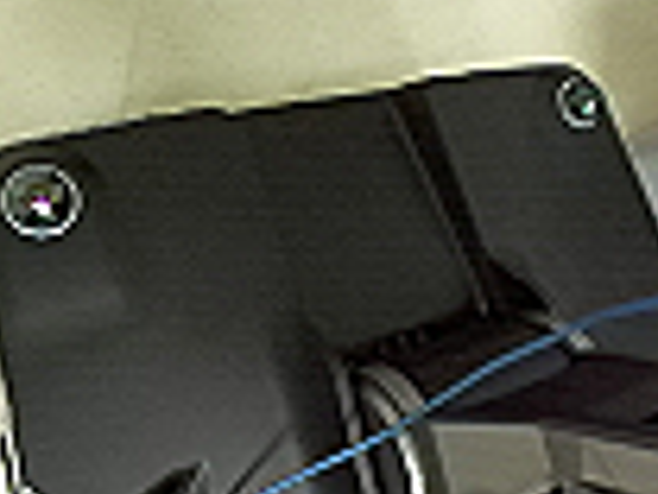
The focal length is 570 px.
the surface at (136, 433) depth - 40 centimetres
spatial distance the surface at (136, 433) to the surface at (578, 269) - 43 centimetres
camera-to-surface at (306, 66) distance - 83 centimetres
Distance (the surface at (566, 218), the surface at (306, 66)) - 43 centimetres
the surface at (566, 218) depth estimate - 58 centimetres
